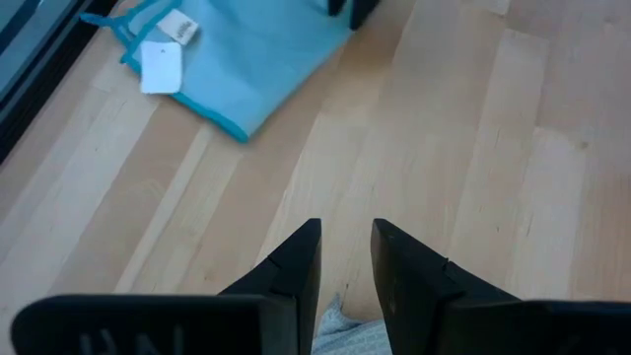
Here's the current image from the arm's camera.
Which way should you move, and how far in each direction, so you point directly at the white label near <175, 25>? Needs 15 cm to the left and 9 cm up to point at the white label near <175, 25>.
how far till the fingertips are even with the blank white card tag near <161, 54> Around 23 cm to go.
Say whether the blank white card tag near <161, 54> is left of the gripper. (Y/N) Y
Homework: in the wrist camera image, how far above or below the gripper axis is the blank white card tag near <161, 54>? Should be 7 cm up.
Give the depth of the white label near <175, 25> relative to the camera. The white label near <175, 25> sits about 32 cm away.
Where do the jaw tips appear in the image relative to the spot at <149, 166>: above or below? The jaw tips appear below the spot at <149, 166> in the image.
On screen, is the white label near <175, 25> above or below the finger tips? The white label near <175, 25> appears above the finger tips in the photo.
